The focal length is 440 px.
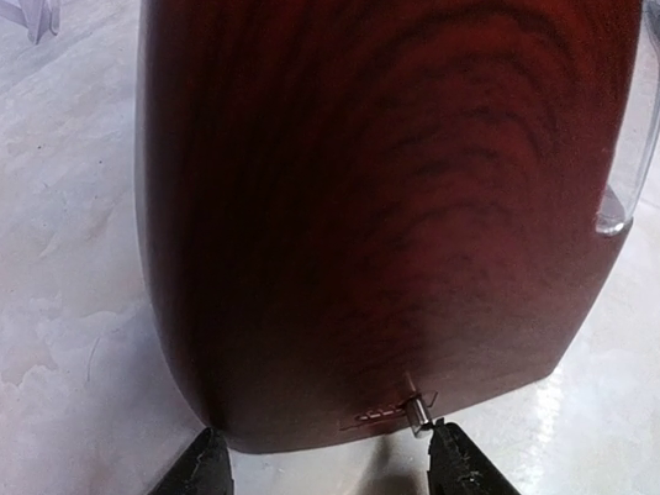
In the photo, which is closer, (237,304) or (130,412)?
(237,304)

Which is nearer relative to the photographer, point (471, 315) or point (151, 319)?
point (471, 315)

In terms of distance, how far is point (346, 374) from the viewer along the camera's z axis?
8.1 centimetres

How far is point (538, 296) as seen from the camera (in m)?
0.081

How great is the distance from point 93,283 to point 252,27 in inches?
5.28

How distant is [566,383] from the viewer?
117 mm

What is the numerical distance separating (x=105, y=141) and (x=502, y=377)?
0.199 metres

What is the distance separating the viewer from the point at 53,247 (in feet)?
0.497

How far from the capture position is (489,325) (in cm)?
8.2

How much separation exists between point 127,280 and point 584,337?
15.7cm

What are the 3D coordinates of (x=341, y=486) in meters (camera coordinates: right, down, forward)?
(0.003, 0.063, 0.102)

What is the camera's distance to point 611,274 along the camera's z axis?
141mm

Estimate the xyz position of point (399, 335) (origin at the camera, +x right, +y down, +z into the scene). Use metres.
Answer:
(0.012, 0.015, 0.076)

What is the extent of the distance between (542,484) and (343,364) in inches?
2.95

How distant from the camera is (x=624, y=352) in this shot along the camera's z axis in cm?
12.2

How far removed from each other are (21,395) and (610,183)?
0.170 meters

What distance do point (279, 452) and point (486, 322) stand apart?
0.064 metres

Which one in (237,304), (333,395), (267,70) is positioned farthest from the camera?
(333,395)

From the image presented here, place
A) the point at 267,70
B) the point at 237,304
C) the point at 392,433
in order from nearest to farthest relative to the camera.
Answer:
the point at 267,70 → the point at 237,304 → the point at 392,433

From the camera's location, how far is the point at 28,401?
112 mm

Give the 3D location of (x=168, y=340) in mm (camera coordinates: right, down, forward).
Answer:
(-27, 16, 69)

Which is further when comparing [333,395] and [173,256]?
[333,395]

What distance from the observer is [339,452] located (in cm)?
10.9
